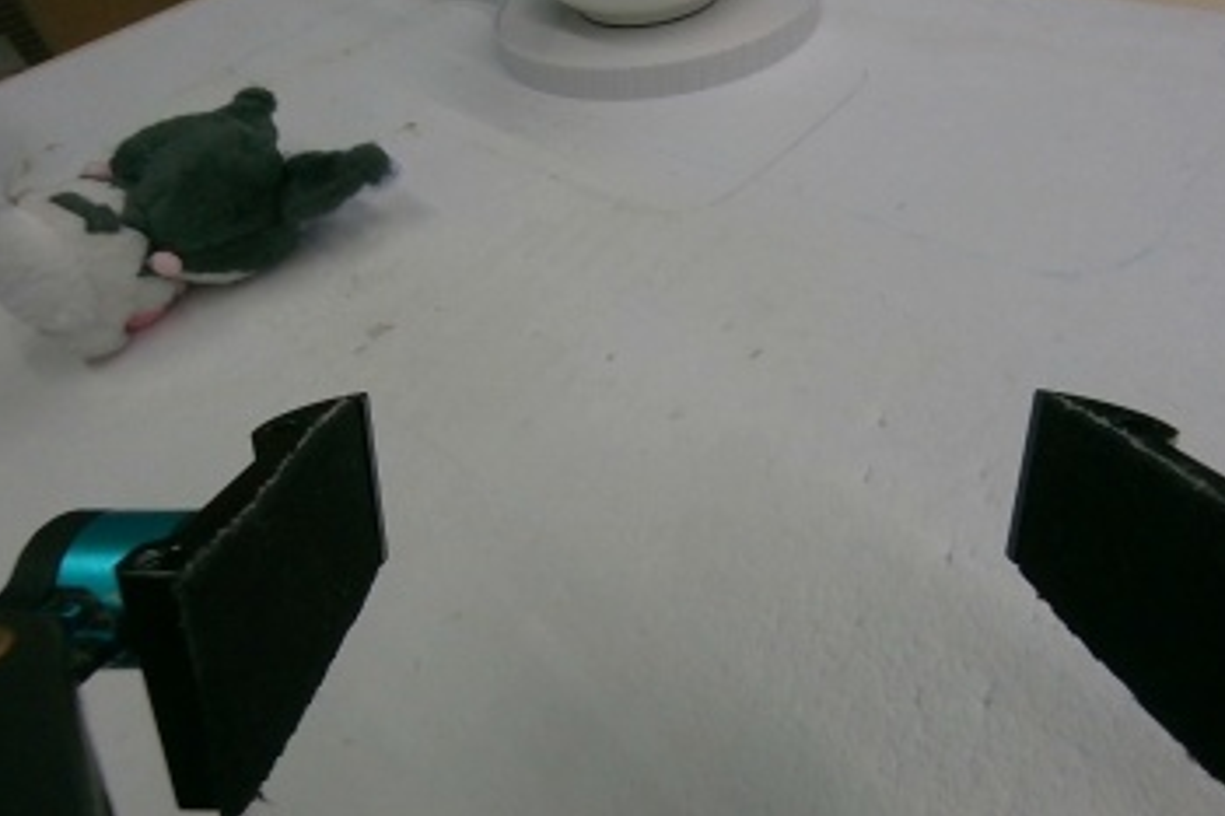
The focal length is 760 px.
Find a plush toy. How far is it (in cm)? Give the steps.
Location: (61, 253)
Edge pixels: (18, 314), (124, 228)
Size in the image = √((124 - 18)² + (314 - 228)²) = 136 px
Real size ≈ 4.2 cm
Distance from the camera = focal length × real size / size in the image = 760 × 4.2 / 136 = 23.5 cm
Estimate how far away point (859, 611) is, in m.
0.17
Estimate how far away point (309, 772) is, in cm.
16.2
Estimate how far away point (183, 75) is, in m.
0.45
